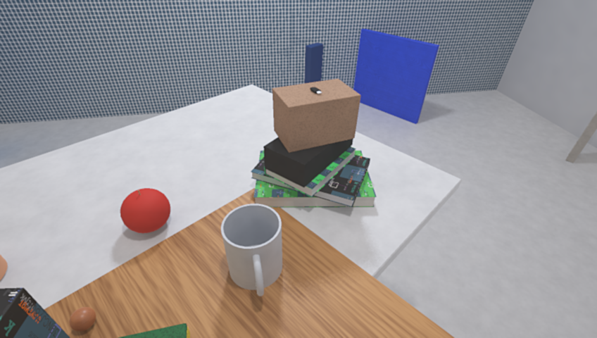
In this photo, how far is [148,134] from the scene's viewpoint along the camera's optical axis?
839 mm

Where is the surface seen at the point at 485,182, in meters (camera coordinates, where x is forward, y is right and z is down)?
(2.003, 1.214, 0.085)

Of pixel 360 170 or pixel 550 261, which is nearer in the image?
pixel 360 170

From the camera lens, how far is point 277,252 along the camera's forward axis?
0.458m

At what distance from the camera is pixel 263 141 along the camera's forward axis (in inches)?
32.33

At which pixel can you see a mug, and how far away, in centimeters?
(253,233), 52.2 centimeters

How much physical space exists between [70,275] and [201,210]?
0.228m

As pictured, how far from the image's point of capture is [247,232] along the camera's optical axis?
0.518 metres

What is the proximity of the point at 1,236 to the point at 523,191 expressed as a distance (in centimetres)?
238.5

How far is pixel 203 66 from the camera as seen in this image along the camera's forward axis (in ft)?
8.320

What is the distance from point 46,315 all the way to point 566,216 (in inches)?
90.75

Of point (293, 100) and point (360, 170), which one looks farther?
point (360, 170)

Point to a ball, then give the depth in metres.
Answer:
(82,319), 0.411 metres

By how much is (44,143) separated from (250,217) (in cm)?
256.7

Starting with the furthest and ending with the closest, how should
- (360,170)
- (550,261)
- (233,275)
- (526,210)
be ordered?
(526,210)
(550,261)
(360,170)
(233,275)

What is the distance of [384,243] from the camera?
1.812ft

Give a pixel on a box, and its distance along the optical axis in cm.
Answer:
(315, 114), 53.8 cm

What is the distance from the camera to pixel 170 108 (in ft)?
8.833

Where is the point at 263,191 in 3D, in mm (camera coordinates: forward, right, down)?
(618, -70, 44)

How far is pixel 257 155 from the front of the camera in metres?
0.768
